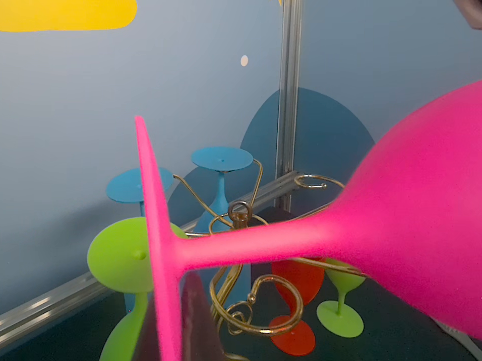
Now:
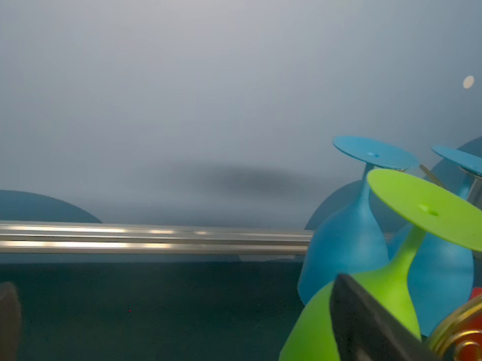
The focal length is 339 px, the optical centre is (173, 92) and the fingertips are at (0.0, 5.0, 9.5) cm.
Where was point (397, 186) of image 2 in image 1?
[107, 246]
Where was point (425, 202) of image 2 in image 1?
[138, 247]
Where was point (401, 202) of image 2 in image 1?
[109, 261]
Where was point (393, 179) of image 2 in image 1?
[109, 240]
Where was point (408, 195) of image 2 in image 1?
[120, 247]
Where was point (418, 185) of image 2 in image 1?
[137, 229]
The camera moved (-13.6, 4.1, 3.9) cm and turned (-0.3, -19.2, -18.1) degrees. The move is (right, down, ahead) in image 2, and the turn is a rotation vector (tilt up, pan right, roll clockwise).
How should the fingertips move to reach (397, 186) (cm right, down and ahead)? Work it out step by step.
Same point in image 1: (107, 246)
Lens distortion: small
Corrected for the turn = (107, 246) rotated by (0.3, 19.2, 18.1) degrees = (177, 230)
Disparity in x = 177 − 397 = -220 px
Pixels from centre = 177 − 173 = 4 px
Depth = (focal length × move right − pixels from centre × move ahead) / disparity = (339 × (-13.6) − 4 × 3.9) / (-220) = (-4610.4 − 15.6) / (-220) = -4626 / (-220) = 21.0 cm
Right of the camera ≈ 13.9 cm
Down from the camera ≈ 5.4 cm
Offset = (right, down, depth) − fingertips = (13.9, 5.4, 21.0) − (0.0, 5.0, 9.5) = (13.9, 0.4, 11.5) cm
Between the fingers? no
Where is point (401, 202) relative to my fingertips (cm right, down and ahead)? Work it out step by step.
Same point in image 1: (109, 261)
Lens distortion: small
Corrected for the turn = (109, 261) rotated by (0.3, 19.2, 18.1) degrees = (174, 244)
Disparity in x = 174 − 401 = -227 px
Pixels from centre = 174 − 173 = 1 px
Depth = (focal length × move right − pixels from centre × move ahead) / disparity = (339 × (-13.6) − 1 × 3.9) / (-227) = (-4610.4 − 3.9) / (-227) = -4614.3 / (-227) = 20.3 cm
Right of the camera ≈ 13.6 cm
Down from the camera ≈ 6.1 cm
Offset = (right, down, depth) − fingertips = (13.6, 6.1, 20.3) − (0.0, 5.0, 9.5) = (13.6, 1.1, 10.8) cm
Between the fingers? no
